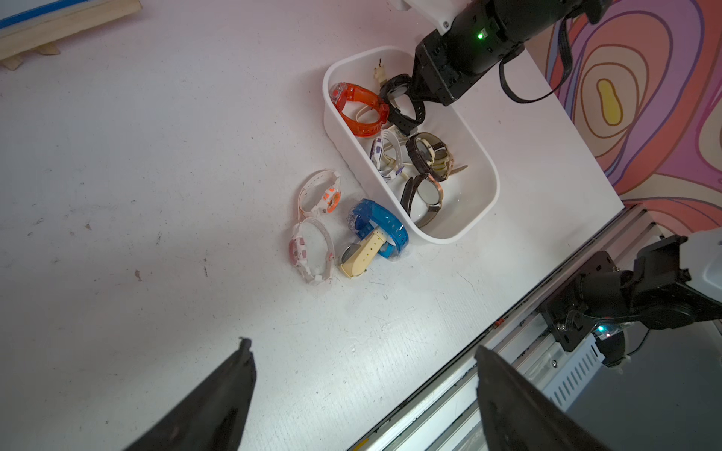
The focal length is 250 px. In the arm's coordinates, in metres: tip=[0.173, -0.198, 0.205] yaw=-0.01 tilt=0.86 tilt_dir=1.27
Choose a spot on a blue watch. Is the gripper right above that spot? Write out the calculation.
Blue watch: at (369, 217)
Going straight down, the gripper lands at: (304, 336)
Gap right in the picture ≈ 0.058 m
Gap up in the picture ≈ 0.116 m
Picture right, in the arm's axes = (cos(yaw), sin(yaw)) = (cos(-0.01), sin(-0.01)) = (1.000, -0.010)
Picture up, in the arm's axes = (-sin(yaw), cos(yaw)) = (0.010, 1.000)
Move = gap right × picture right + gap up × picture up = 0.058 × (1.000, -0.010) + 0.116 × (0.010, 1.000) = (0.059, 0.115) m
New position = tip + move = (0.173, -0.198) + (0.059, 0.115) = (0.232, -0.083) m
Length of the move = √(0.059² + 0.115²) = 0.129 m
Lined up (within 0.02 m)? 0.129 ≥ 0.02, so no
